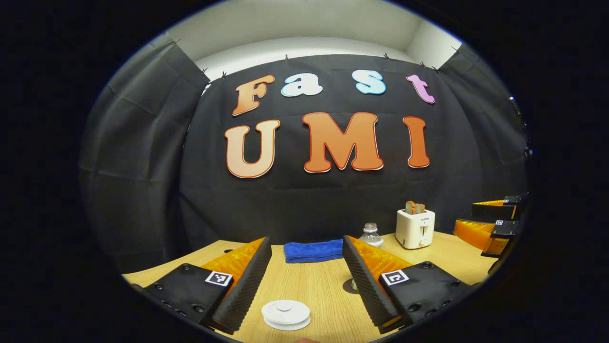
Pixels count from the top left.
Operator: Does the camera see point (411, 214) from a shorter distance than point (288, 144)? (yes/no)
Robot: Yes
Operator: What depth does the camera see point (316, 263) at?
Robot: 50.3 cm.
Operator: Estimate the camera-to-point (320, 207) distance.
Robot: Roughly 69.1 cm from the viewpoint.
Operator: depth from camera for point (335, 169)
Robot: Roughly 69.1 cm from the viewpoint.
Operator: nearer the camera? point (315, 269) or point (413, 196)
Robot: Point (315, 269), I think.
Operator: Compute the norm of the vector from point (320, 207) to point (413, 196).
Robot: 48.0 cm or so.
